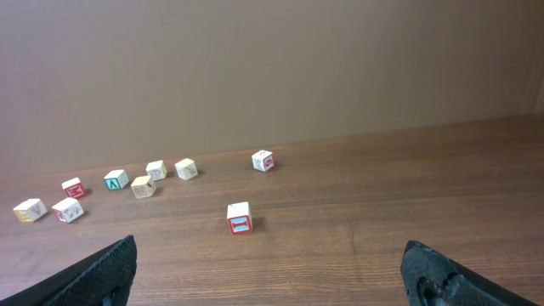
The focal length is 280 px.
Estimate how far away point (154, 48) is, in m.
0.557
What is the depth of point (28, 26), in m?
0.544
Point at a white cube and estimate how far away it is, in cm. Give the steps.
Position in the image: (31, 209)
Opposite edges: (24, 201), (36, 218)
Apparent span = √((36 − 24)² + (218 − 201)²) = 21 px
Real span ≈ 3.7 cm
Depth = focal length × real span / apparent span = 280 × 3.7 / 21 = 49.3 cm
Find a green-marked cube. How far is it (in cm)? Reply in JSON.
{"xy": [116, 179], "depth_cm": 55.0}
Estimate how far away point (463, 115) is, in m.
0.602
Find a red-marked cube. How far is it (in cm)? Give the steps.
Position in the image: (239, 212)
Opposite edges: (236, 203), (242, 233)
Apparent span = √((242 − 236)² + (233 − 203)²) = 31 px
Real span ≈ 4.2 cm
Depth = focal length × real span / apparent span = 280 × 4.2 / 31 = 37.9 cm
